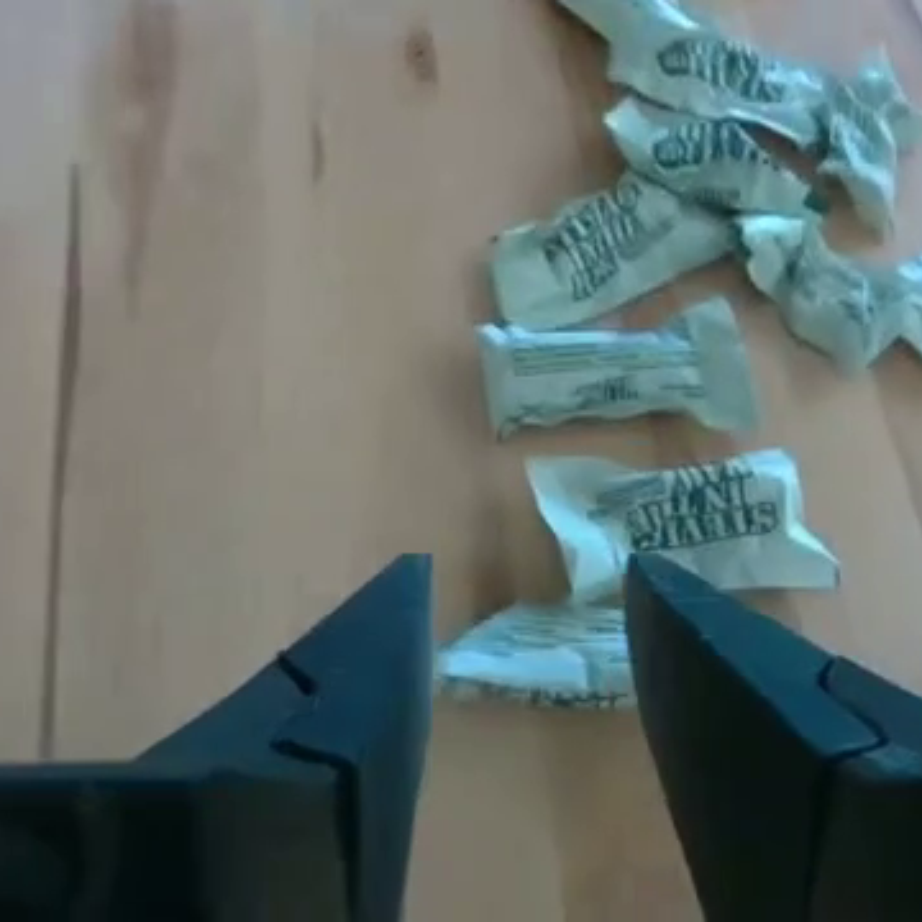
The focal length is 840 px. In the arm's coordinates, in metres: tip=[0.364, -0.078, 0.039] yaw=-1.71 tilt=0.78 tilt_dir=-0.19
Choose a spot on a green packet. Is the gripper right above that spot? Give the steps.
Green packet: pixel (669, 370)
Going straight down, the gripper lands at: (517, 655)
Gap right in the picture ≈ 0.032 m
Gap up in the picture ≈ 0.058 m
Picture right, in the arm's axes = (cos(yaw), sin(yaw)) = (cos(-1.71), sin(-1.71)) = (-0.139, -0.990)
Picture up, in the arm's axes = (-sin(yaw), cos(yaw)) = (0.990, -0.139)
Move = gap right × picture right + gap up × picture up = 0.032 × (-0.139, -0.990) + 0.058 × (0.990, -0.139) = (0.053, -0.040) m
New position = tip + move = (0.364, -0.078) + (0.053, -0.040) = (0.417, -0.118) m
Length of the move = √(0.053² + (-0.040)²) = 0.066 m
Lined up (within 0.02 m)? 0.066 ≥ 0.02, so no
